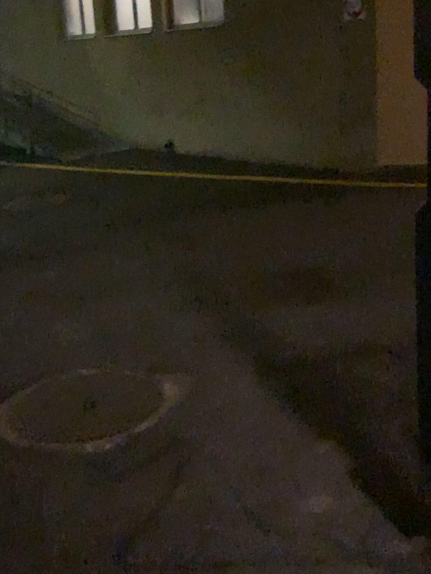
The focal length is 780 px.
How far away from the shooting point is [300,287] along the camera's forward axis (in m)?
5.02

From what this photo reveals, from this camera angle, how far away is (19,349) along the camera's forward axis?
4.22 meters

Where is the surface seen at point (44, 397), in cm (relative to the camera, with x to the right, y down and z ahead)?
(-78, 50, 358)

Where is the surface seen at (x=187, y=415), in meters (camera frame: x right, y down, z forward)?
(-0.12, 0.53, 3.31)

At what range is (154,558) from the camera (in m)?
2.40

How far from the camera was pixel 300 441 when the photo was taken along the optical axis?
10.0 ft

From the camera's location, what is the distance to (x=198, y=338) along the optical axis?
4195 millimetres

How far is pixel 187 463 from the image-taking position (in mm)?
2929

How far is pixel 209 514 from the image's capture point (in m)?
2.60

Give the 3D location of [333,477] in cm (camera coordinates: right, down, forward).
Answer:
(41, 66, 280)

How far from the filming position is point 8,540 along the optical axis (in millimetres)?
2532

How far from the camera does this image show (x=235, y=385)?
11.7ft
